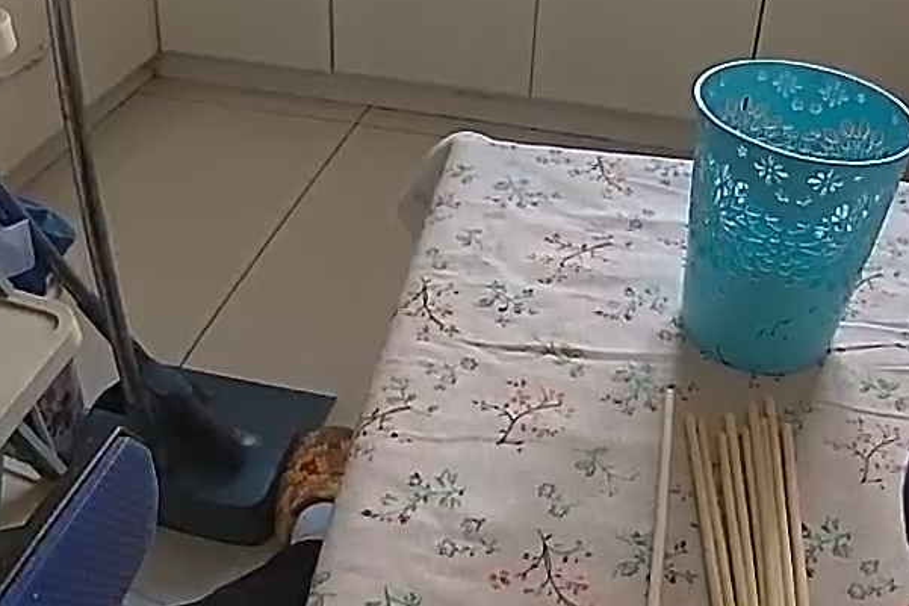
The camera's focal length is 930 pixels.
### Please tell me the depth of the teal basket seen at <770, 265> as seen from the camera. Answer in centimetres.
51.0 centimetres.

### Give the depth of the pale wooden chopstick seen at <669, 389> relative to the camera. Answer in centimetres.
53.9 centimetres.

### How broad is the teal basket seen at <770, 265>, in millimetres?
111 millimetres.

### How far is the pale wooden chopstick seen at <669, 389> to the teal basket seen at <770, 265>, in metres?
0.097 metres.

